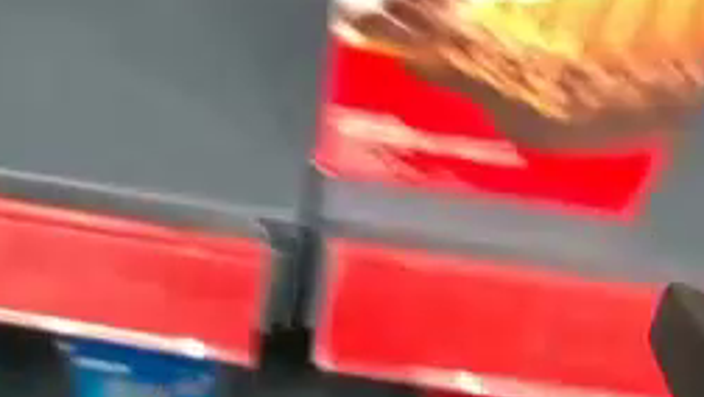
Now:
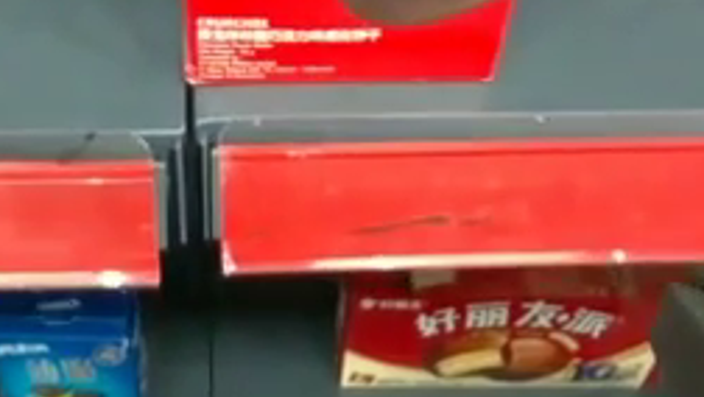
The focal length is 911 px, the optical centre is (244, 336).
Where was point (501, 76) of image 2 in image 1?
[640, 213]
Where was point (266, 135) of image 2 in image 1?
[385, 241]
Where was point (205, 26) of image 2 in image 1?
[344, 120]
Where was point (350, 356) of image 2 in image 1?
out of view
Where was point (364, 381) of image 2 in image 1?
out of view
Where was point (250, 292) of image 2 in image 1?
hidden
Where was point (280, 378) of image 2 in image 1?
out of view
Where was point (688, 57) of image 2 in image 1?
out of view
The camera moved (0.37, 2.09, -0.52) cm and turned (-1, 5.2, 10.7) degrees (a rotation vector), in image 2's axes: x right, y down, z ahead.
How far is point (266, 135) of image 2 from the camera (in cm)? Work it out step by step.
In image 1: (385, 241)
Lens distortion: small
Corrected for the turn = (385, 241) rotated by (1, -5.2, -10.7) degrees = (281, 209)
Shift in y = 209 - 135 = 74 px
Pixels from centre = 209 - 336 = -127 px
Depth = (focal length * move down - pixels from centre * move ahead) / shift = (911 * 2.09 - (-127) * (-0.52)) / 74 = (1903.99 - 66.04) / 74 = 1837.95 / 74 = 24.8 cm
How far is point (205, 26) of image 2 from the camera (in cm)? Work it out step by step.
In image 1: (344, 120)
Lens distortion: small
Corrected for the turn = (344, 120) rotated by (1, -5.2, -10.7) degrees = (218, 97)
Shift in y = 97 - 26 = 71 px
Pixels from centre = 97 - 336 = -239 px
Depth = (focal length * move down - pixels from centre * move ahead) / shift = (911 * 2.09 - (-239) * (-0.52)) / 71 = (1903.99 - 124.28) / 71 = 1779.71 / 71 = 25.1 cm
